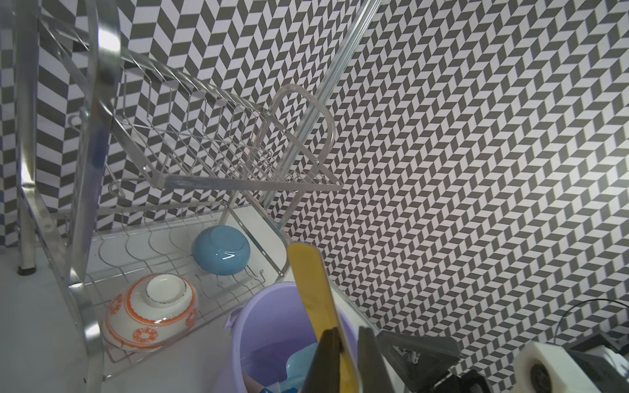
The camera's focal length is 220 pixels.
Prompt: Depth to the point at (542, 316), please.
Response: 55.8 cm

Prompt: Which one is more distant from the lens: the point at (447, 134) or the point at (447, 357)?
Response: The point at (447, 134)

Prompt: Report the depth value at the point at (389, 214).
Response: 66.9 cm

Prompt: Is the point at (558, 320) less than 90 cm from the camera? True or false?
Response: True

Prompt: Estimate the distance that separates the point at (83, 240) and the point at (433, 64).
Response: 70.9 cm

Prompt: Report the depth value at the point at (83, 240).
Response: 20.8 cm

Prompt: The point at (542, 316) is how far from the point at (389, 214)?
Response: 44.7 cm

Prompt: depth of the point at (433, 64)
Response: 55.8 cm

